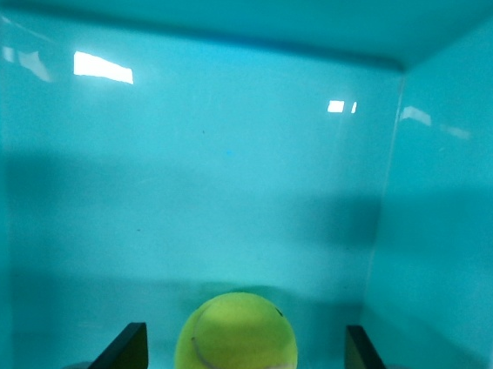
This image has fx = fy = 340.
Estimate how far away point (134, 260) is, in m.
0.198
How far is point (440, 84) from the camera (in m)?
0.168
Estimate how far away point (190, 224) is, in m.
0.197
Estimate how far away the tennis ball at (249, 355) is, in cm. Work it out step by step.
Actual size ≈ 6.2 cm
Edge pixels: (175, 355), (298, 355)
Apparent size = 298 − 175 = 123 px
Distance = focal length × actual size / apparent size = 340 × 6.2 / 123 = 17.1 cm
